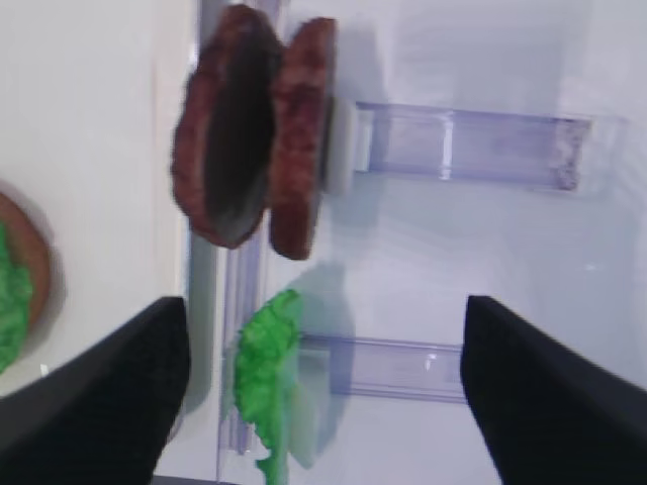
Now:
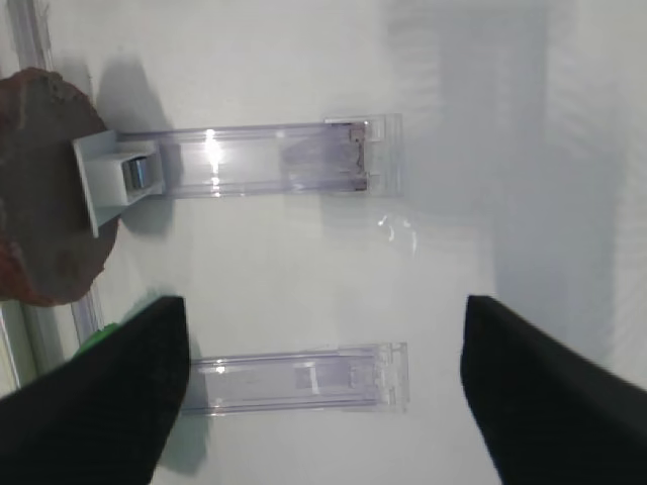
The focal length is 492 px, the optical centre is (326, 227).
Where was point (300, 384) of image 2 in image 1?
[449, 378]
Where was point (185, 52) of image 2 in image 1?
[423, 25]
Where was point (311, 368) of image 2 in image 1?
hidden
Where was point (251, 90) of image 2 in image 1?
[479, 73]
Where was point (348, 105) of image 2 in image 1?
[574, 102]
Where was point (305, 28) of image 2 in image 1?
[551, 19]
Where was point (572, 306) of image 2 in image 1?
out of view
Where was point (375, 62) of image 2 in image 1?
[613, 62]
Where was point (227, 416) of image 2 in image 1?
[369, 400]
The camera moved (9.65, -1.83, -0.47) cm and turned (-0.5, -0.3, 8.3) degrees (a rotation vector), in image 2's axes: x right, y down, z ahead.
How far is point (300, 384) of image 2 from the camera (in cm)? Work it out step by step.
Same point in image 1: (449, 378)
Lens distortion: small
With the camera's turn undone = (449, 378) rotated by (0.5, 0.3, -8.3) degrees = (472, 354)
Parallax in x = 472 - 300 = 172 px
Pixels from centre = 472 - 326 = 146 px
Depth = (focal length × move right - pixels from centre × move ahead) / parallax = (492 × 9.65 - 146 × (-0.47)) / 172 = (4747.8 - (-68.62)) / 172 = 4816.42 / 172 = 28.0 cm
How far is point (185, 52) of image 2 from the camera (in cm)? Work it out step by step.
Same point in image 1: (423, 25)
Lens distortion: small
With the camera's turn undone = (423, 25) rotated by (0.5, 0.3, -8.3) degrees = (395, 8)
Parallax in x = 395 - 185 = 210 px
Pixels from centre = 395 - 326 = 69 px
Depth = (focal length × move right - pixels from centre × move ahead) / parallax = (492 × 9.65 - 69 × (-0.47)) / 210 = (4747.8 - (-32.43)) / 210 = 4780.23 / 210 = 22.8 cm
